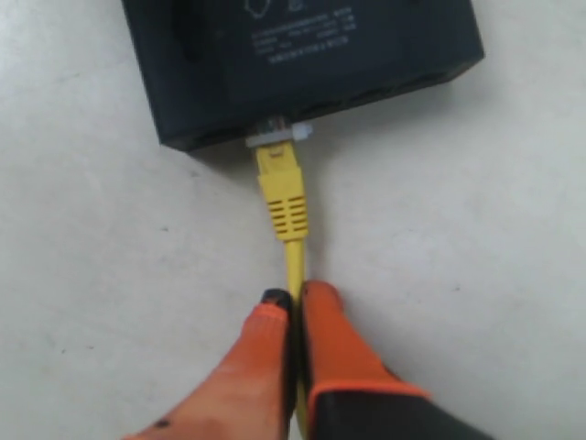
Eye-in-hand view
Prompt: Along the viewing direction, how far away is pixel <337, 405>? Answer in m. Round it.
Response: approx. 0.07 m

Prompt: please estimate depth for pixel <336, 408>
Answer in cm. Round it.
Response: approx. 7 cm

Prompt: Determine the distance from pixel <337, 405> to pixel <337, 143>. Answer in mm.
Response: approx. 87 mm

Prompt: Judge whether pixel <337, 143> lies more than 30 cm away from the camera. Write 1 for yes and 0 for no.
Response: 0

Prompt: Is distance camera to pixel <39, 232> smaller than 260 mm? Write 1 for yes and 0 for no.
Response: 1

